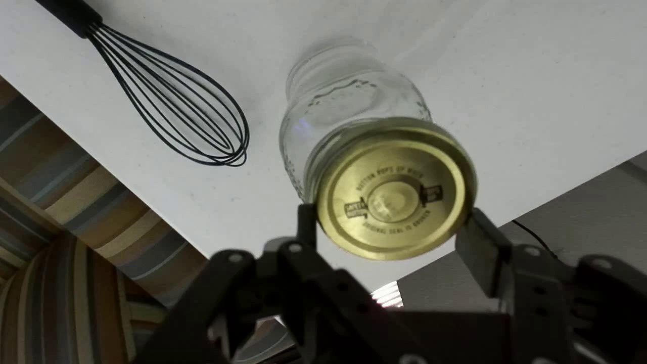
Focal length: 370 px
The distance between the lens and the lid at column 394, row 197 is 15.2 centimeters.
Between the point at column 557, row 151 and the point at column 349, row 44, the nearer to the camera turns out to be the point at column 349, row 44.
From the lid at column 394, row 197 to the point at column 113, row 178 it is 36.6 centimeters.
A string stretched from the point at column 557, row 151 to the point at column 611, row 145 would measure 5.2 centimeters.
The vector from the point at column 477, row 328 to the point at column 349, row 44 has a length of 25.7 centimeters.
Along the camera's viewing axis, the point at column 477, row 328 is 9.0 centimeters out.
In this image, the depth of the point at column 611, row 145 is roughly 35.9 centimeters.
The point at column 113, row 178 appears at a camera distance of 40.9 centimeters.
